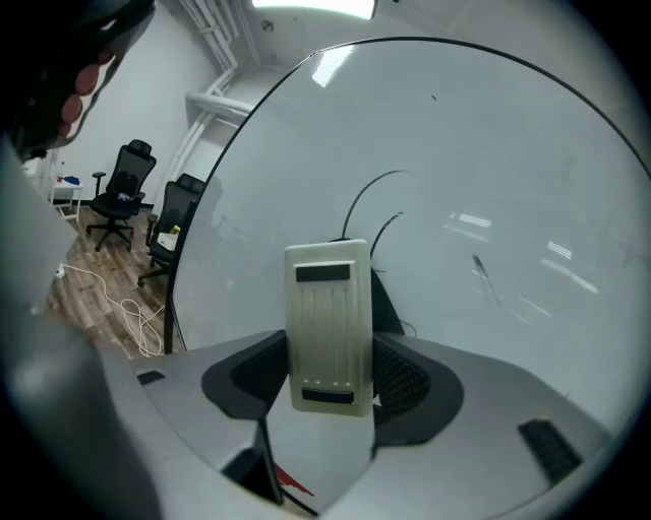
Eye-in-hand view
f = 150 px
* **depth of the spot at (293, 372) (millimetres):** 80
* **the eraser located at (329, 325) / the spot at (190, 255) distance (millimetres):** 439
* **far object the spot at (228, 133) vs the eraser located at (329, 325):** spot at (228, 133)
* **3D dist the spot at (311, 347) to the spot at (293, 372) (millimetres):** 21
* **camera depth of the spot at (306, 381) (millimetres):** 78
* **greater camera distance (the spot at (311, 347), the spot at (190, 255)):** spot at (190, 255)
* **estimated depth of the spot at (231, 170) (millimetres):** 265
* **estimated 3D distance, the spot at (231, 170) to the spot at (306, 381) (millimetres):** 377
